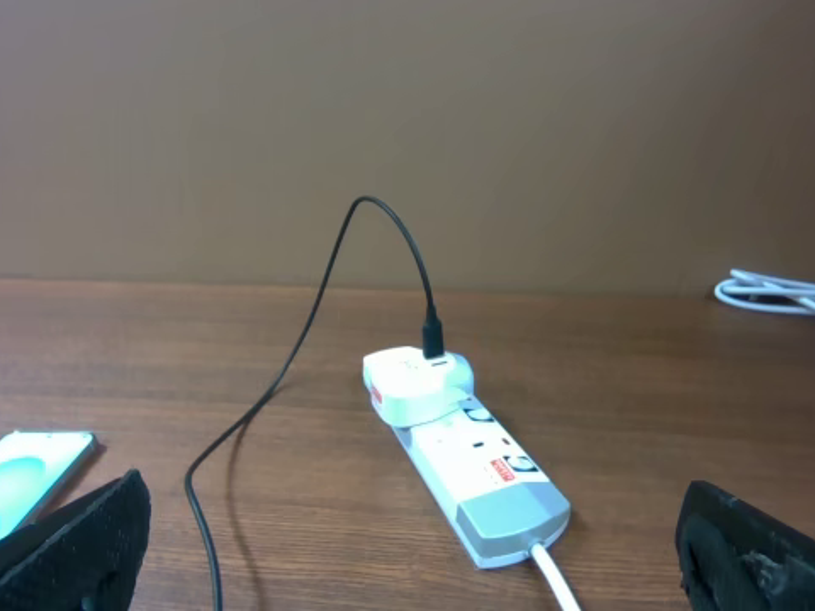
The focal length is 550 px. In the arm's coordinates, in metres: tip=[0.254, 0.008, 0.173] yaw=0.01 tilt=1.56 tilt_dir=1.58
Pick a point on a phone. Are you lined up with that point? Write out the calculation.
Phone: pixel (5, 486)
Spot straight below the gripper: below the picture
Offset right in the picture ≈ -0.256 m
Offset up in the picture ≈ 0.189 m
Picture right, in the arm's axes = (cos(yaw), sin(yaw)) = (cos(0.01), sin(0.01)) = (1.000, 0.010)
Picture up, in the arm's axes = (-sin(yaw), cos(yaw)) = (-0.010, 1.000)
Move = offset right × picture right + offset up × picture up = -0.256 × (1.000, 0.010) + 0.189 × (-0.010, 1.000) = (-0.258, 0.186) m
New position = tip + move = (0.254, 0.008) + (-0.258, 0.186) = (-0.004, 0.194) m
Distance to move = √((-0.258)² + 0.186²) = 0.318 m
Lined up (within 0.02 m)? 0.318 ≥ 0.02, so no
